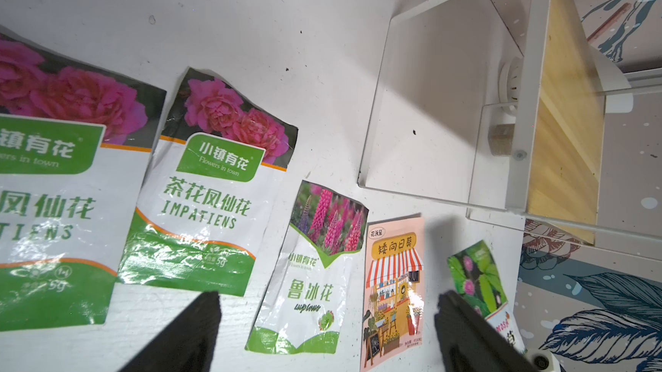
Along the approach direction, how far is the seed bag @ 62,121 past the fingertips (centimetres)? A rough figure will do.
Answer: 8 centimetres or so.
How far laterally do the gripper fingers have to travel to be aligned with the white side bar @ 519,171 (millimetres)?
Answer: Should be 128 millimetres right.
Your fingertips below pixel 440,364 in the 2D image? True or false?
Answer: False.
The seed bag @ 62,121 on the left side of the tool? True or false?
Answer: True
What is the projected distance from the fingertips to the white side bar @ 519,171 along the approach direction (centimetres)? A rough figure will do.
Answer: Around 9 centimetres forward.
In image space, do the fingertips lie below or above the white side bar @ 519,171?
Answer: The fingertips appear below the white side bar @ 519,171 in the picture.
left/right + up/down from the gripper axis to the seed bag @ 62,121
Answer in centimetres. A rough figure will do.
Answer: Move the gripper 16 centimetres left and 4 centimetres up.
